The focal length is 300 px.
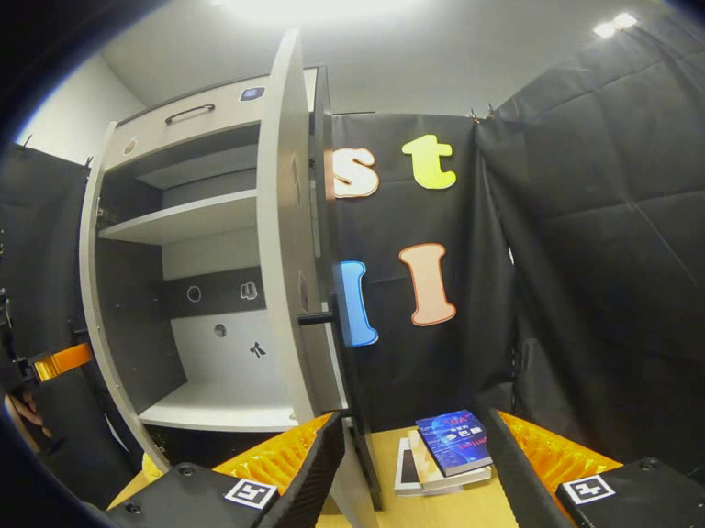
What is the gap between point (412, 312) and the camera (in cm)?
98.9

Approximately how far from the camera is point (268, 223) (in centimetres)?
19.1

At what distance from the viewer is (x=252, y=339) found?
2.394 feet

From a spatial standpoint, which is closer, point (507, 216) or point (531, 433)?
point (531, 433)

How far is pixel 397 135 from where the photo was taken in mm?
1075

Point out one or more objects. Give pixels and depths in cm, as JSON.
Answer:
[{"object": "shoe cabinet", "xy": [191, 223], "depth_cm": 54.0}]

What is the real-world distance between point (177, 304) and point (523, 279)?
3.629 feet

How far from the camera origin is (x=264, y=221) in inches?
7.53

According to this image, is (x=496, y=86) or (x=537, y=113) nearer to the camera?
(x=537, y=113)

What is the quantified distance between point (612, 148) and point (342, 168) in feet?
2.79

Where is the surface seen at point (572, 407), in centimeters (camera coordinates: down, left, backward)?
(51.8, -68.6, -64.0)

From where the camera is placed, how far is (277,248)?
0.625 feet

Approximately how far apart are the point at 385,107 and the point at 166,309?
117.3 centimetres

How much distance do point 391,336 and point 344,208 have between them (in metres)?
0.53

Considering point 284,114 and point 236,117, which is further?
point 236,117

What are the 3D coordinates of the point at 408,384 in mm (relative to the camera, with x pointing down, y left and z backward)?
(488, -189, -957)

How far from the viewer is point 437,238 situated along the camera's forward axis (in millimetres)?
1026

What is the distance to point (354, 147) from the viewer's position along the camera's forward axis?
1051 mm
